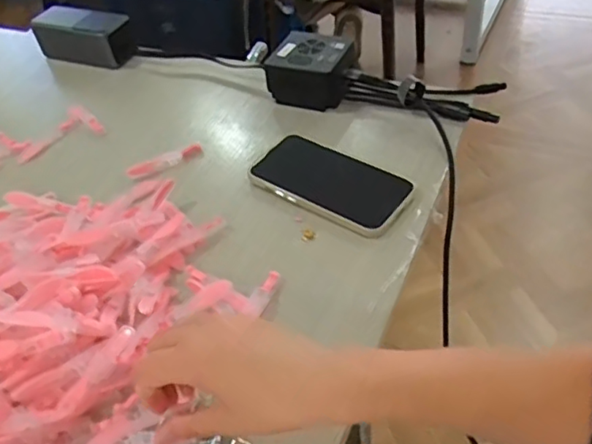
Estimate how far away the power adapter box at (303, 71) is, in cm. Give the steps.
Opposite edges: (263, 63), (352, 63)
Real span across the view ≈ 9.5 cm
Span in the image = 352 - 263 = 89 px
Focal length ≈ 590 px
Distance = focal length * real span / span in the image = 590 * 9.5 / 89 = 63.0 cm
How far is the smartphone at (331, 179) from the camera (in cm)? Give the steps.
Opposite edges: (264, 155), (400, 212)
Real span across the view ≈ 13.5 cm
Span in the image = sqrt((400 - 264)^2 + (212 - 155)^2) = 147 px
Distance = focal length * real span / span in the image = 590 * 13.5 / 147 = 54.2 cm
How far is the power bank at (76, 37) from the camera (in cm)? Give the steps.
Opposite edges: (31, 28), (135, 43)
Real span across the view ≈ 13.4 cm
Span in the image = sqrt((135 - 31)^2 + (43 - 28)^2) = 105 px
Distance = focal length * real span / span in the image = 590 * 13.4 / 105 = 75.3 cm
